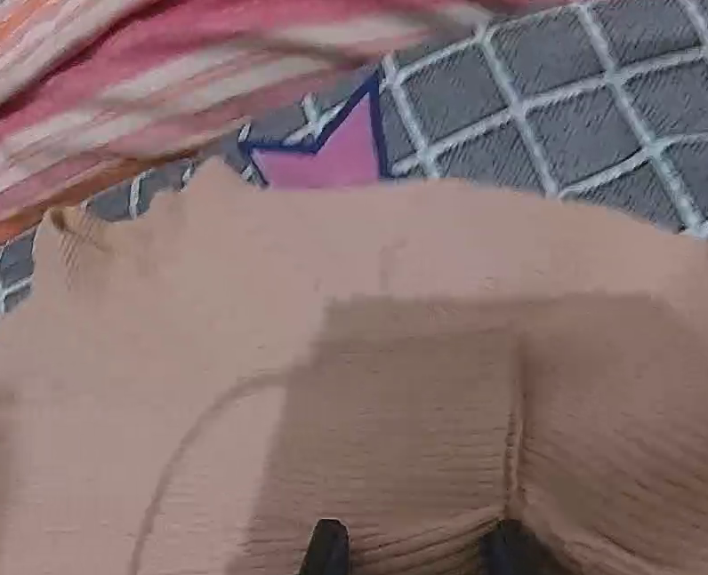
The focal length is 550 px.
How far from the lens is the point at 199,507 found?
143 mm

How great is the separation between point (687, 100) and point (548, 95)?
2.14 inches

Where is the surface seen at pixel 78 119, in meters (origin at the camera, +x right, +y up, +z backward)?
(-0.168, 0.110, -0.298)

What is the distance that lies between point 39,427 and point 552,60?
264 mm

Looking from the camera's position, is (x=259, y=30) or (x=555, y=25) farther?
(x=259, y=30)

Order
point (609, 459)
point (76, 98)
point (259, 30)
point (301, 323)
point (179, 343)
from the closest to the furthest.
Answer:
1. point (609, 459)
2. point (301, 323)
3. point (179, 343)
4. point (259, 30)
5. point (76, 98)

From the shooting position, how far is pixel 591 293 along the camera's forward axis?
0.478 feet

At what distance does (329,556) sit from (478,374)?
61 mm

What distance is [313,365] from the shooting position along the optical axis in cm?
16.6

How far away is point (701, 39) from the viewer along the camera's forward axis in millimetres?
169

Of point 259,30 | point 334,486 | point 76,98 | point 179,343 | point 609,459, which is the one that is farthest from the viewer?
point 76,98

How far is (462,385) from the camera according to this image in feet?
0.439

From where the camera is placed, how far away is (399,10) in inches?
9.01

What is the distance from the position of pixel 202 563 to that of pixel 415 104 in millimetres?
186

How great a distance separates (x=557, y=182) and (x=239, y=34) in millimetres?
171

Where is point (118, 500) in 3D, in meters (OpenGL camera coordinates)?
(-0.080, -0.066, -0.160)

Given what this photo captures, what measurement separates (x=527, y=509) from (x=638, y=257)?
0.283ft

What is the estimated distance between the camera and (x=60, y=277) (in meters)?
0.276

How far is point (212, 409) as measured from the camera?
172 mm

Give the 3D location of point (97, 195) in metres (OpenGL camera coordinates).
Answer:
(-0.157, 0.063, -0.311)

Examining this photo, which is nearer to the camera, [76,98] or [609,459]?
[609,459]

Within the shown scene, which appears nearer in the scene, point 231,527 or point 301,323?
point 231,527

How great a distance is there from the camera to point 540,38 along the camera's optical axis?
0.196 m
